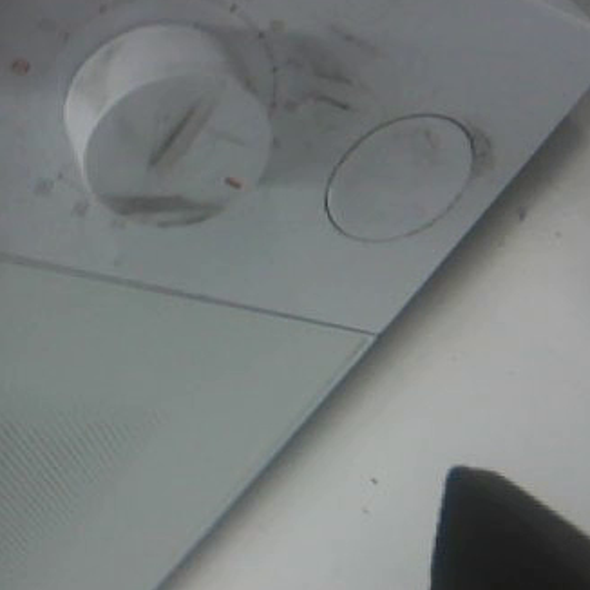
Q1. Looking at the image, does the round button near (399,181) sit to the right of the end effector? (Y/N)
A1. Y.

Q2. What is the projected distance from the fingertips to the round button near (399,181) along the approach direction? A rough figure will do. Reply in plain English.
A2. Projected onto the approach axis, the distance from the fingertips to the round button near (399,181) comes to 10 cm.

